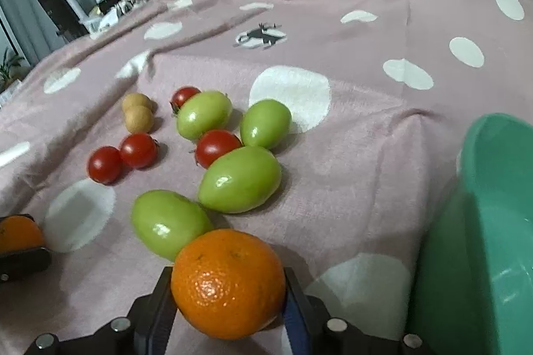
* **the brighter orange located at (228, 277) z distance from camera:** 9.5cm
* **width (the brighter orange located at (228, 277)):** 4.5cm
